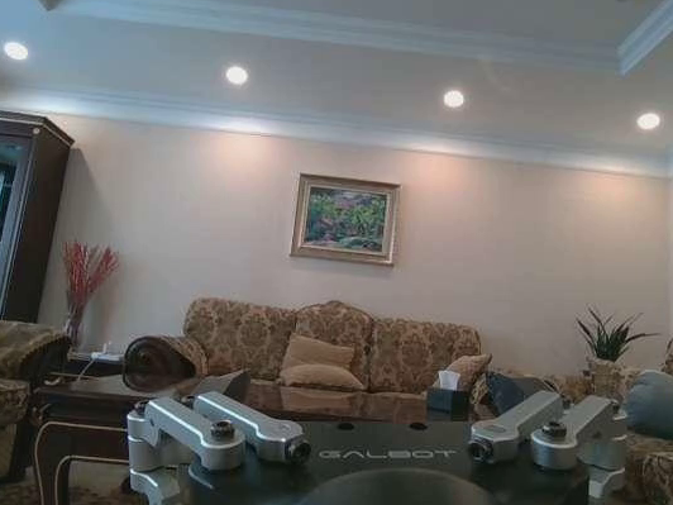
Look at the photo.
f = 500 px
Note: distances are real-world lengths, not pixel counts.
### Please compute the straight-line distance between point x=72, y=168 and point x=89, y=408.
About 9.6 feet.

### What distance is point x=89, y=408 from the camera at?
About 4.9 feet from the camera.

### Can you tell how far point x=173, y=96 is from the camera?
13.0 feet from the camera.

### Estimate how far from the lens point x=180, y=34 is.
About 10.2 feet from the camera.

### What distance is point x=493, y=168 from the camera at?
Looks like 13.0 feet.

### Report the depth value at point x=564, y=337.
12.2 feet.

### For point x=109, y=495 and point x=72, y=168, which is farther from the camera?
The farther one is point x=72, y=168.

